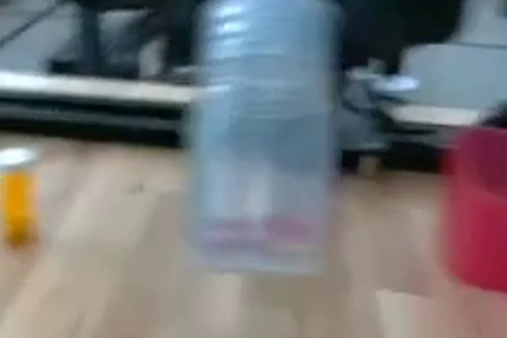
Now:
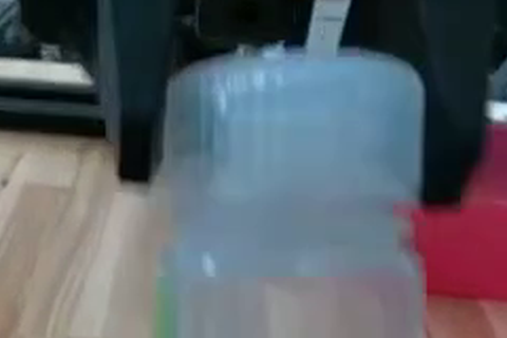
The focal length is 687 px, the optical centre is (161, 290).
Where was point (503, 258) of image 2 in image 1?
out of view
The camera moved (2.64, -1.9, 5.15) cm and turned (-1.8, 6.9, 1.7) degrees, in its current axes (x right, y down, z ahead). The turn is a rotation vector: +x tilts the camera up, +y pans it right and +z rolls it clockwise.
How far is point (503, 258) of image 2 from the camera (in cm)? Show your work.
In image 1: out of view, so can't triangulate
Depth ≈ 39.8 cm
